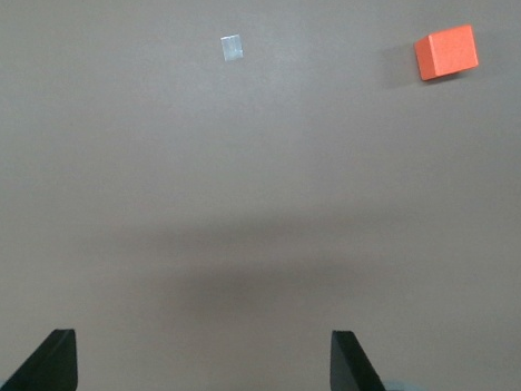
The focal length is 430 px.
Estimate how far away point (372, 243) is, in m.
0.566
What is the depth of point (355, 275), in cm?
57.1
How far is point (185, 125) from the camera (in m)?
0.564
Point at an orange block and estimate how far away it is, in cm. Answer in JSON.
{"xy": [445, 51], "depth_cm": 49.8}
